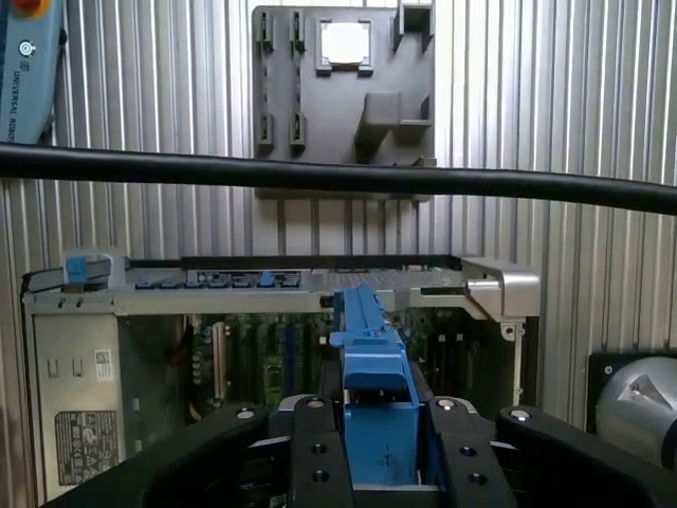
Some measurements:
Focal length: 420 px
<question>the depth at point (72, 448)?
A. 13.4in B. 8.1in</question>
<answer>A. 13.4in</answer>
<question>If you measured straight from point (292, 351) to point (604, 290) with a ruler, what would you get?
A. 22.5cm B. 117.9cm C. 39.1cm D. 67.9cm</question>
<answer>C. 39.1cm</answer>
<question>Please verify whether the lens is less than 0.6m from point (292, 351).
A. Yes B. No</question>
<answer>A. Yes</answer>
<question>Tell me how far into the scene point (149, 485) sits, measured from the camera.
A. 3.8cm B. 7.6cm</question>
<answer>B. 7.6cm</answer>
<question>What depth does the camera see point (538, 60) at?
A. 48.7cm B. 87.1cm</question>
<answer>A. 48.7cm</answer>
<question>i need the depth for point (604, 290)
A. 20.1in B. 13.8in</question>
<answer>A. 20.1in</answer>
